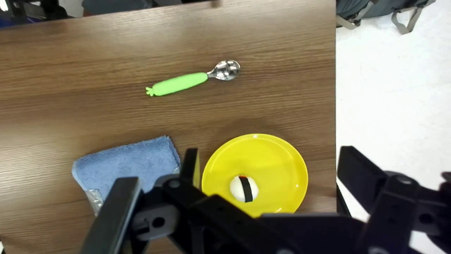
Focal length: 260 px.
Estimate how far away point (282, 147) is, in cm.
44.4
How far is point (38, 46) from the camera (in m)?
0.394
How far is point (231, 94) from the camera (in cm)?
42.3
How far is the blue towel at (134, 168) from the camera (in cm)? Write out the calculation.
Actual span ≈ 17.2 cm
Endpoints: (77, 181), (179, 158)
Apparent span = √((179 - 77)² + (181 - 158)²) = 105 px
Distance = focal length × actual span / apparent span = 260 × 17.2 / 105 = 42.6 cm
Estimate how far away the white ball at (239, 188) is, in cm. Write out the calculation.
Actual span ≈ 4.9 cm
Endpoints: (230, 188), (258, 188)
Apparent span = 258 - 230 = 28 px
Distance = focal length × actual span / apparent span = 260 × 4.9 / 28 = 45.5 cm
